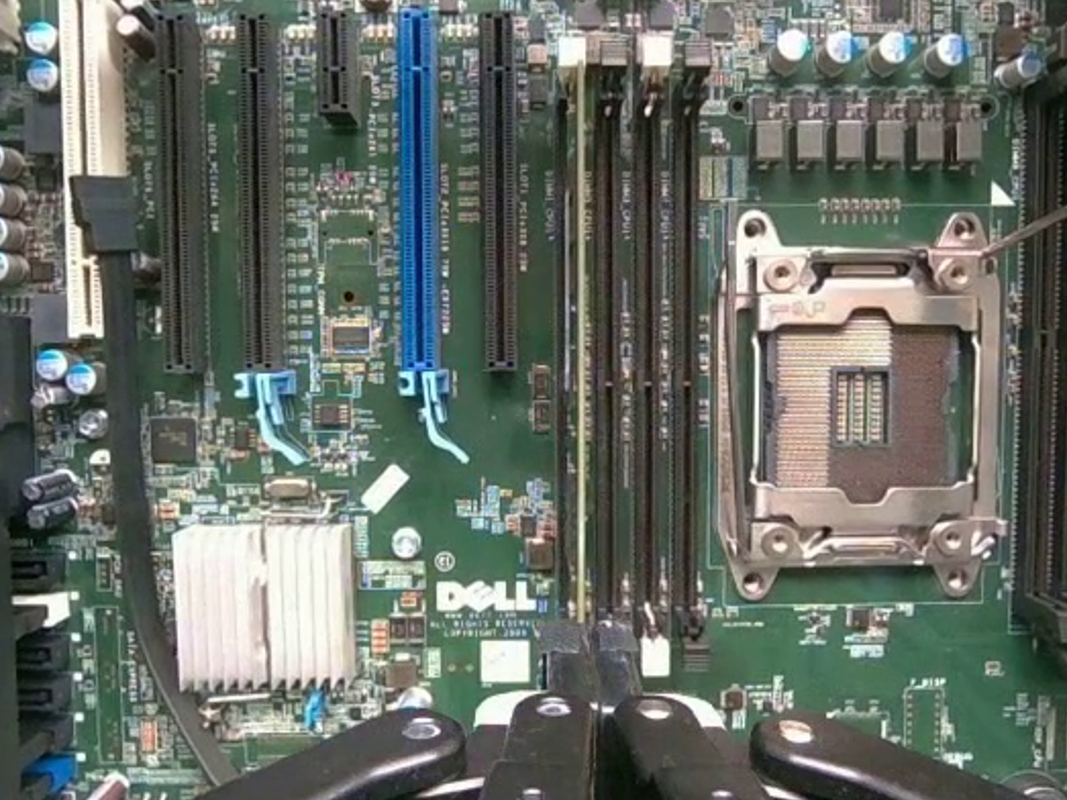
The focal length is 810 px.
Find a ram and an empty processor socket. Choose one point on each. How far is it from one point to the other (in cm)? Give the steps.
Ram: pixel (582, 354), depth ≈ 20.7 cm
Empty processor socket: pixel (866, 403), depth ≈ 21.4 cm
Gap across the image ≈ 7.7 cm
Depth gap = 21.4 − 20.7 = 0.7 cm
Total distance = √(gap across the image² + depth gap²) = √(7.7² + 0.7²) = 7.7 cm
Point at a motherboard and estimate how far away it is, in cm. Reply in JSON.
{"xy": [470, 515], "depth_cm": 21.5}
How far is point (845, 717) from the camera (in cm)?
22.1
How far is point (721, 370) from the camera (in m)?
0.214
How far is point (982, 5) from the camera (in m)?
0.211
